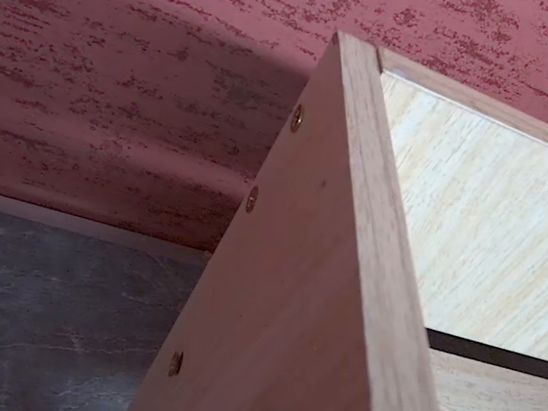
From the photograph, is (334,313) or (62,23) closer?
(334,313)

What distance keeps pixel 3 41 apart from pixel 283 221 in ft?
1.17

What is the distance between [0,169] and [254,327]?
44.0 centimetres

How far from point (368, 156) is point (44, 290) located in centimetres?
40.8

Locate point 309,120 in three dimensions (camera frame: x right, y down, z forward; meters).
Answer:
(0.009, -0.021, 0.135)

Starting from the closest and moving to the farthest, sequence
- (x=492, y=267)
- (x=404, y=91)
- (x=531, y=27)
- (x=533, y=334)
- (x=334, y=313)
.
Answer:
(x=334, y=313)
(x=404, y=91)
(x=492, y=267)
(x=533, y=334)
(x=531, y=27)

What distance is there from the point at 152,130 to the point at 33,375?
0.611 feet

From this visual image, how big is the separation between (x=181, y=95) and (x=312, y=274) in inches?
13.87

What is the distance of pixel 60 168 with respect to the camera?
49.6 centimetres

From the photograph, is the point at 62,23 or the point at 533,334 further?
the point at 62,23

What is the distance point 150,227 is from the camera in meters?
0.55

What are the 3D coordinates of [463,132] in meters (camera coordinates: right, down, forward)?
(0.051, -0.019, 0.139)

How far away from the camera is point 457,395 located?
0.23 meters

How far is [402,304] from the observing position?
0.281 feet

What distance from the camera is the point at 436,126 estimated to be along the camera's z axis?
138 mm

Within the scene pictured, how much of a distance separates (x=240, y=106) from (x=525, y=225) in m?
0.31

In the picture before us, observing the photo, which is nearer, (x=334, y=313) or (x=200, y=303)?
(x=334, y=313)

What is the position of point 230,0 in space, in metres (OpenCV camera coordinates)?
(-0.029, -0.136, 0.373)

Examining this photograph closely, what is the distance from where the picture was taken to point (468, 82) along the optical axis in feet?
1.36

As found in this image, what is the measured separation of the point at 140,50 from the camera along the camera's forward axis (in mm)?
406

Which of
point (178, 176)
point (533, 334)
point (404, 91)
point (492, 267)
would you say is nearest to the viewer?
point (404, 91)

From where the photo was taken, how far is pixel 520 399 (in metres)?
0.25

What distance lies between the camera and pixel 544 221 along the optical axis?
161 millimetres
